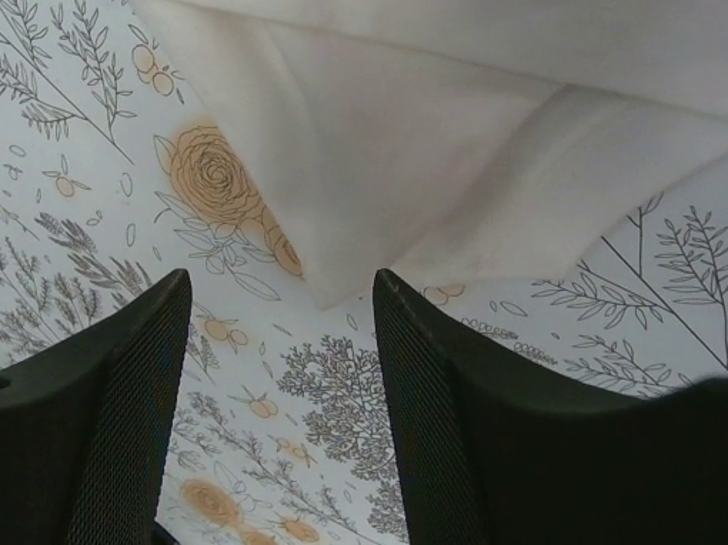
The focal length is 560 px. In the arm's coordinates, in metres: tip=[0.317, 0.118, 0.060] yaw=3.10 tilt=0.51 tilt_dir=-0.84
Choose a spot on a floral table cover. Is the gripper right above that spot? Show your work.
Floral table cover: pixel (26, 159)
Spot straight below the gripper: (322, 218)
Offset right in the image ≈ -0.137 m
Offset up in the image ≈ -0.009 m (measured parallel to the ground, though from here the point appears above the landing spot)
Image right, in the arm's axes = (cos(yaw), sin(yaw)) = (cos(3.10), sin(3.10)) = (-0.999, 0.042)
Image up, in the arm's axes = (-sin(yaw), cos(yaw)) = (-0.042, -0.999)
Move = offset right * image right + offset up * image up = -0.137 * (-0.999, 0.042) + (-0.009) * (-0.042, -0.999) = (0.137, 0.003) m
Target = tip + move = (0.317, 0.118) + (0.137, 0.003) = (0.454, 0.121) m
Distance to move = sqrt(0.137^2 + 0.003^2) = 0.137 m
Lined up (within 0.02 m)? 0.137 >= 0.02, so no
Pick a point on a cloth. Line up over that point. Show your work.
Cloth: pixel (386, 27)
Spot straight below the gripper: (322, 218)
Offset right in the image ≈ 0.016 m
Offset up in the image ≈ 0.061 m
Image right, in the arm's axes = (cos(yaw), sin(yaw)) = (cos(3.10), sin(3.10)) = (-0.999, 0.042)
Image up, in the arm's axes = (-sin(yaw), cos(yaw)) = (-0.042, -0.999)
Move = offset right * image right + offset up * image up = 0.016 * (-0.999, 0.042) + 0.061 * (-0.042, -0.999) = (-0.019, -0.060) m
Target = tip + move = (0.317, 0.118) + (-0.019, -0.060) = (0.298, 0.058) m
Distance to move = sqrt((-0.019)^2 + (-0.060)^2) = 0.063 m
Lined up before moving (within 0.02 m)? 0.063 >= 0.02, so no
